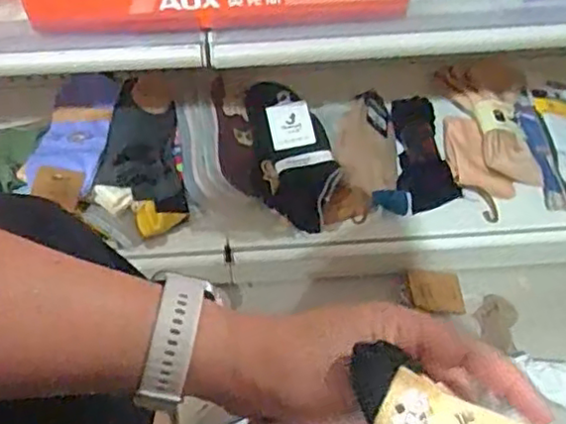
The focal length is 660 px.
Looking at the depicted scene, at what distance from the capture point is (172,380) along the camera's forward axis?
311mm

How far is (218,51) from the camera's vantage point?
2.027 ft

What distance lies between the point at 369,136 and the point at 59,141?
399mm

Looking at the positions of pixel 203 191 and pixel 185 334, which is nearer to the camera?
pixel 185 334

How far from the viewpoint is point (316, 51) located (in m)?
0.635

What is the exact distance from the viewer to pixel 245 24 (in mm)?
611

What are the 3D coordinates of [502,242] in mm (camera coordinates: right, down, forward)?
(282, 39, 855)

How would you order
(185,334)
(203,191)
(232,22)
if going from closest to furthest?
(185,334)
(232,22)
(203,191)

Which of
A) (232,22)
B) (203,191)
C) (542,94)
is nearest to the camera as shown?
(232,22)

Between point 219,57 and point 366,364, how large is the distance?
1.307 feet

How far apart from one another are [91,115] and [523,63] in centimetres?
62.3

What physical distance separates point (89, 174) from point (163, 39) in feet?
0.783

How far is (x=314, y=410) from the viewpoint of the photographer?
0.303m

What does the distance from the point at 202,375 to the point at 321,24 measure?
15.86 inches

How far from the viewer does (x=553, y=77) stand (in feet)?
3.229

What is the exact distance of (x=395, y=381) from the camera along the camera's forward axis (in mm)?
285

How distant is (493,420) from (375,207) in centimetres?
56.2

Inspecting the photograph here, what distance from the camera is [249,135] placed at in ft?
2.941

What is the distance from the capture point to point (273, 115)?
907mm

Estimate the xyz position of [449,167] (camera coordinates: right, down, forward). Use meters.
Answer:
(0.221, -0.059, 0.880)

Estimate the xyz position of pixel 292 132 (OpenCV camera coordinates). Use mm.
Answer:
(13, -108, 893)

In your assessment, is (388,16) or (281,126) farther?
(281,126)

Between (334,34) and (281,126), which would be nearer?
(334,34)
